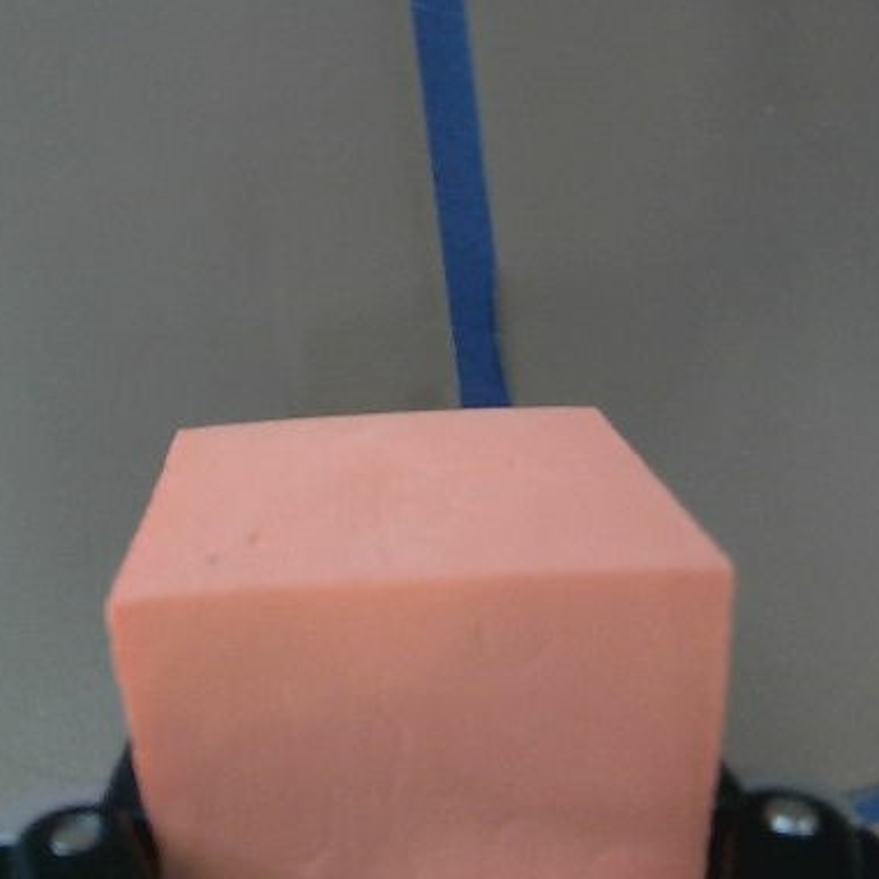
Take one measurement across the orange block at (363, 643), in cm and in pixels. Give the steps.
True size ≈ 6.0 cm
Edges: (111, 643), (727, 643)
Size in the image = 727 - 111 = 616 px
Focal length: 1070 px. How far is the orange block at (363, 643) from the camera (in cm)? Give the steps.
Distance from the camera = focal length × true size / size in the image = 1070 × 6.0 / 616 = 10.4 cm
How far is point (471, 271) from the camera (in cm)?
20.1
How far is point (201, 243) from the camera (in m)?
0.202
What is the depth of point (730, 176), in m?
0.198
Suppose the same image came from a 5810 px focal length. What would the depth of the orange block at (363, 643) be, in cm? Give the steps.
Distance from the camera = focal length × true size / size in the image = 5810 × 6.0 / 616 = 56.6 cm
